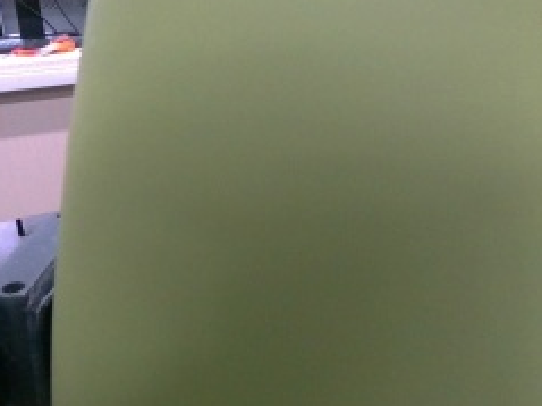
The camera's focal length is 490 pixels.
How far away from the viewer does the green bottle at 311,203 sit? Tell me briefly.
Roughly 2.3 in.

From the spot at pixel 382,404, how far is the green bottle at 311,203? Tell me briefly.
Estimated: 1.0 in.

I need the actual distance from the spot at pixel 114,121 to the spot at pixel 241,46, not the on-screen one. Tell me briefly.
roughly 0.7 in

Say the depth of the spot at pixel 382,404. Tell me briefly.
The spot at pixel 382,404 sits about 2.4 in away.

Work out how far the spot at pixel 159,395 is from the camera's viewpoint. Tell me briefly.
It's 2.4 in away.

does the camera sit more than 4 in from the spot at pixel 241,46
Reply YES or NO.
NO

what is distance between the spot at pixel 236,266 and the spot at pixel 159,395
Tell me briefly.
The distance is about 0.7 in.

